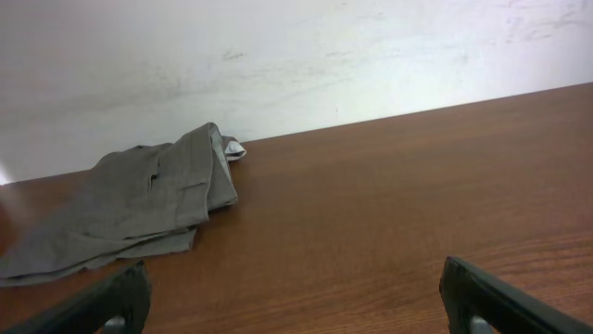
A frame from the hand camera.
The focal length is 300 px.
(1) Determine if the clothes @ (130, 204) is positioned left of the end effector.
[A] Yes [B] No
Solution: A
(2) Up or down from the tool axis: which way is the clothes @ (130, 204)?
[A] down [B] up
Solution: A
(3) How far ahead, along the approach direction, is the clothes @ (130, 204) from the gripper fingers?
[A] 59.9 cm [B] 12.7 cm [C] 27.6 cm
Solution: C
